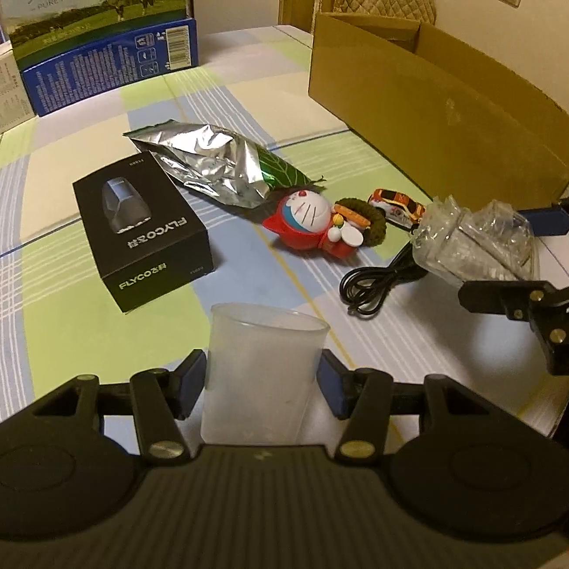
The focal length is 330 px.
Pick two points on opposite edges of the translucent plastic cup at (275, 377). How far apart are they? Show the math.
Real size: about 4.7 cm
Edge pixels: (206, 371), (314, 381)
Size in the image = sqrt((314 - 206)^2 + (381 - 371)^2) = 108 px
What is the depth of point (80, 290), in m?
0.23
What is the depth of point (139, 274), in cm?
20.8
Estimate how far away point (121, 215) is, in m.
0.22
